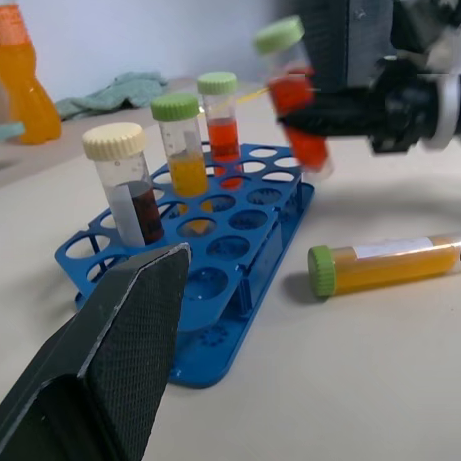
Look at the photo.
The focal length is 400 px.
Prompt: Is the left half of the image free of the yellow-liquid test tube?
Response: yes

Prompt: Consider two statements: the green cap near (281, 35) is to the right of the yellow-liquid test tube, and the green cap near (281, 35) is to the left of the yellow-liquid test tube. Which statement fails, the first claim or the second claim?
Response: the first claim

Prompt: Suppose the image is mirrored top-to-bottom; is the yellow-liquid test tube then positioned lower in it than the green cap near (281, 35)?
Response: no

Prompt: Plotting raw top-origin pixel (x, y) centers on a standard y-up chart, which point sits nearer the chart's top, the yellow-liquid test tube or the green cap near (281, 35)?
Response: the yellow-liquid test tube

